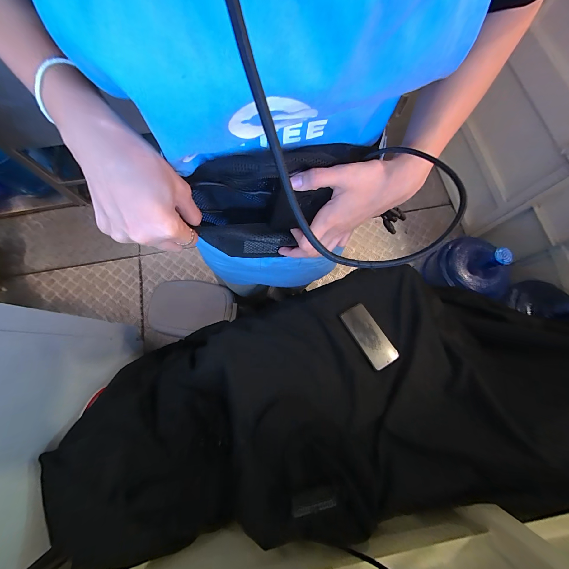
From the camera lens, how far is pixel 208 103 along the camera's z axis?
15.3 cm

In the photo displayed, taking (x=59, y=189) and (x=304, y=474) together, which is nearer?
(x=304, y=474)

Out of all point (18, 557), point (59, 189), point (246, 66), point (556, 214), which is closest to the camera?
point (246, 66)

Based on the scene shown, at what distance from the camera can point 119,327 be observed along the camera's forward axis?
2.993 feet

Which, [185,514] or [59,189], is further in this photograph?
[59,189]

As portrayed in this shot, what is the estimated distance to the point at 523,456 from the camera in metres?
0.44

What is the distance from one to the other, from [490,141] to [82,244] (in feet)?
6.52

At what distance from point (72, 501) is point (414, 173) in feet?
2.82

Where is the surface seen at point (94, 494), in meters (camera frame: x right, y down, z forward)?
(-0.410, 0.453, 0.535)

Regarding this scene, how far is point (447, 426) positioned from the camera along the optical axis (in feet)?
1.74

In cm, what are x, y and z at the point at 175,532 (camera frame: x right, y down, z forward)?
(-24.3, 55.3, 55.4)

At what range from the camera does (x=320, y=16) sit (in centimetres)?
12.1

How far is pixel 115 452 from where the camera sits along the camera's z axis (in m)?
0.59

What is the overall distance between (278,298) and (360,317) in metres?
0.55

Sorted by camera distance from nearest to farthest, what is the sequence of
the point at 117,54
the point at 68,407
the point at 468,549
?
1. the point at 117,54
2. the point at 468,549
3. the point at 68,407

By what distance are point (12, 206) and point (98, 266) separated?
644 mm

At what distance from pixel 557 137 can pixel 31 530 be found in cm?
177.7

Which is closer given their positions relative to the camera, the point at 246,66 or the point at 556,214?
the point at 246,66

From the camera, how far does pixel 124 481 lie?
56.5 centimetres

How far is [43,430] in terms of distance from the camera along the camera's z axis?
0.58 metres

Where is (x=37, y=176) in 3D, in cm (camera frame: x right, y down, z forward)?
(-117.6, -51.7, 118.4)

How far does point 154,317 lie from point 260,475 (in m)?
0.58

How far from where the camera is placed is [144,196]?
0.21 metres
